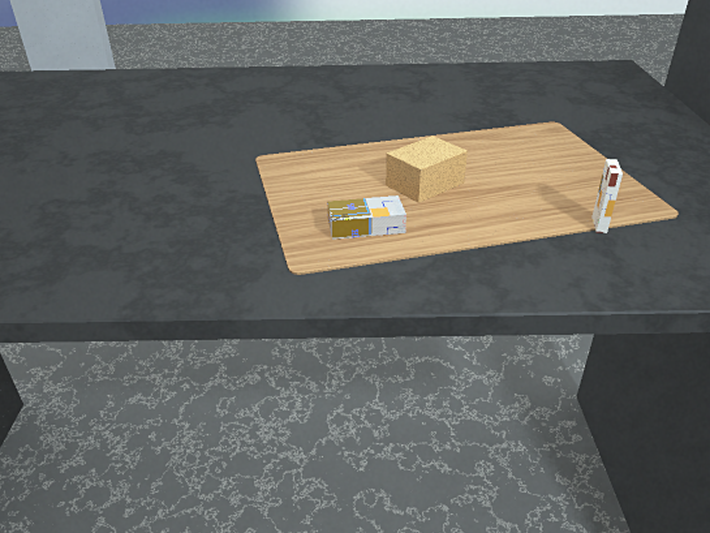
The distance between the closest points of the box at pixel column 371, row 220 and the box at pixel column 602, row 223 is 20.6 cm.
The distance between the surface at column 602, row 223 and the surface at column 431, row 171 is 19.6 cm.
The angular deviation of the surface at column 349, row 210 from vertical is 90 deg.
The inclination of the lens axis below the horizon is 34 deg.
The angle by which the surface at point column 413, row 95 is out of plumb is 90 deg.
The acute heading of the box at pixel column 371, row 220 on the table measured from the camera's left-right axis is 9 deg.
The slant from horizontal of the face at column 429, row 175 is 90 deg.
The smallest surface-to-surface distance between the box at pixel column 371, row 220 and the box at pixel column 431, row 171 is 3.7 cm.
